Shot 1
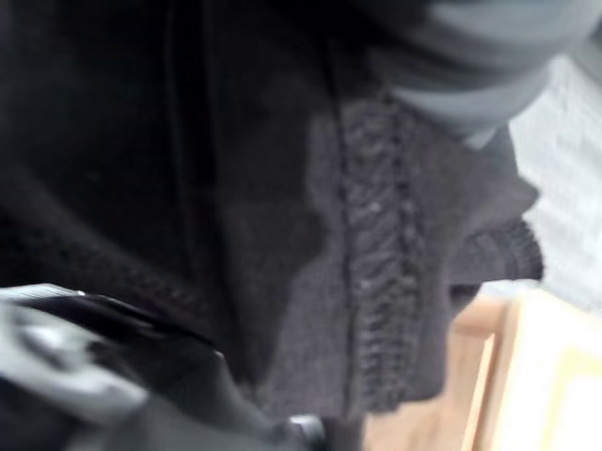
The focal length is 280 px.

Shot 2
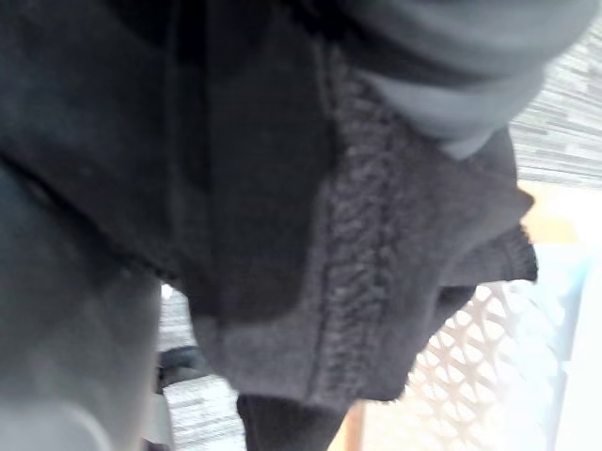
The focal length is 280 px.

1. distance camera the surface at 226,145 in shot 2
About 6.2 cm.
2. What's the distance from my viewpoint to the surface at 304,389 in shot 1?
About 6.9 cm.
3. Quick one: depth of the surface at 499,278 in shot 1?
About 8.7 cm.
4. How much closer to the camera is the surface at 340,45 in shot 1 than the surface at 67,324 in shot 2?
2.7 cm.
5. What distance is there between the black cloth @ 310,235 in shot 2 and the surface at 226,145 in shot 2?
About 2.7 cm.
